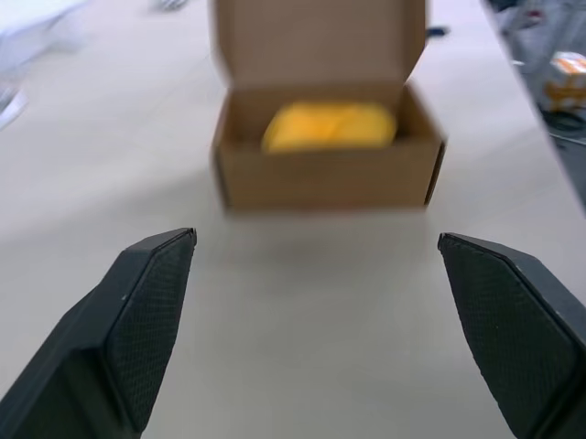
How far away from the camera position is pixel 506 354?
0.071 m

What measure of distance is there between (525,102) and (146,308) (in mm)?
440

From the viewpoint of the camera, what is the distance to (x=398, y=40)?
30.3 cm

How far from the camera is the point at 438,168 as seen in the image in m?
0.237

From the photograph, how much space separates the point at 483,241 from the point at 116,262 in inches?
3.28

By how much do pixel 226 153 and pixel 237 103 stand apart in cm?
9.5

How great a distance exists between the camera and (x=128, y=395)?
6.2 centimetres

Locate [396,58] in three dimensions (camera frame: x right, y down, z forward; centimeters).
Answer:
(8.7, -13.6, 30.2)

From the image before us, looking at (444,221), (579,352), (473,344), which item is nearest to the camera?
(579,352)

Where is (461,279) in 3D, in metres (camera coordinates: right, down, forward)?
(0.043, 0.015, 0.092)

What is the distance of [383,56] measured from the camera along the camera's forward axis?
0.302 m

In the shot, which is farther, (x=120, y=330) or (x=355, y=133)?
(x=355, y=133)

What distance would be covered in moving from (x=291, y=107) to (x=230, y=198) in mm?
97

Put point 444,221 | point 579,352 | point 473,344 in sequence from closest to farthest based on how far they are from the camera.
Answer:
1. point 579,352
2. point 473,344
3. point 444,221

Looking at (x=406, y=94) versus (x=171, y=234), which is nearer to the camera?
(x=171, y=234)

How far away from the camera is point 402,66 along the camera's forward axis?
0.992 feet

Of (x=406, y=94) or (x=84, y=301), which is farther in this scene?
(x=406, y=94)

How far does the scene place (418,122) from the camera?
0.258 m

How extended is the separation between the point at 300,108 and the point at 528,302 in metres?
0.253

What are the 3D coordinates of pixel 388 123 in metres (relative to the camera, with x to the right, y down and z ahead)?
(0.076, -0.077, 0.286)

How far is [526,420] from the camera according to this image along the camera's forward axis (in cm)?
6.6

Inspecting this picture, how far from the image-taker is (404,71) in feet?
0.992

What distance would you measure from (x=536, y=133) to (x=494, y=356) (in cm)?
33.9
